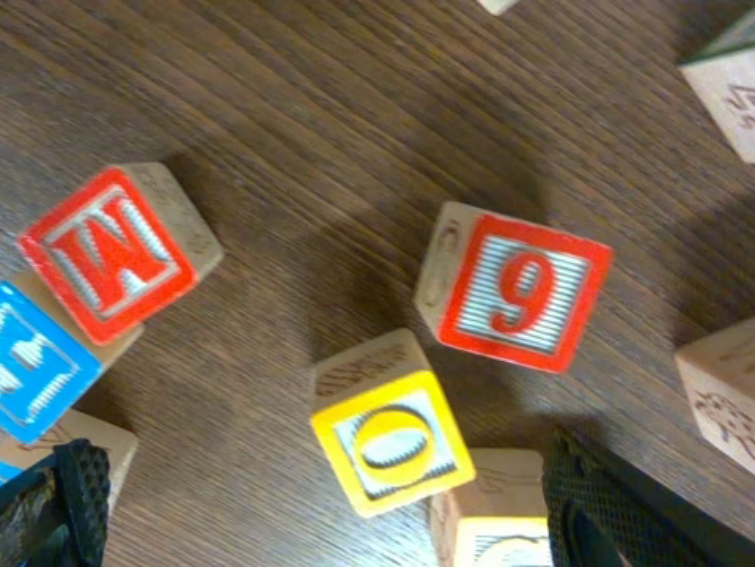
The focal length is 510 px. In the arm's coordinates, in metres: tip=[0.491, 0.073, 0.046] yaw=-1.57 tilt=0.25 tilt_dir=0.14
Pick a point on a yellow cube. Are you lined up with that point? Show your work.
Yellow cube: at (488, 514)
Spot straight below the gripper: (308, 403)
Gap right in the image: about 0.044 m
Gap up in the image: about -0.027 m
Image right, in the arm's axes = (cos(yaw), sin(yaw)) = (cos(-1.57), sin(-1.57)) = (0.001, -1.000)
Image up, in the arm's axes = (-sin(yaw), cos(yaw)) = (1.000, 0.001)
Move = gap right * image right + gap up * image up = 0.044 * (0.001, -1.000) + (-0.027) * (1.000, 0.001) = (-0.027, -0.044) m
Target = tip + move = (0.491, 0.073) + (-0.027, -0.044) = (0.464, 0.029) m
Length of the move = sqrt((-0.027)^2 + (-0.044)^2) = 0.052 m
Lined up (within 0.02 m)? 0.052 >= 0.02, so no
